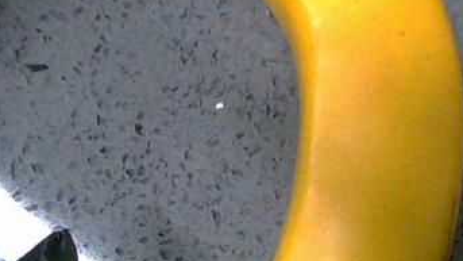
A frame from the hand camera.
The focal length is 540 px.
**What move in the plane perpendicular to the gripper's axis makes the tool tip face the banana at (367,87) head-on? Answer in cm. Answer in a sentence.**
Move 2.0 cm right and 2.0 cm up.

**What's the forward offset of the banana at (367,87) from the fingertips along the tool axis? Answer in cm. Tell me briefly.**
The banana at (367,87): 2.5 cm.

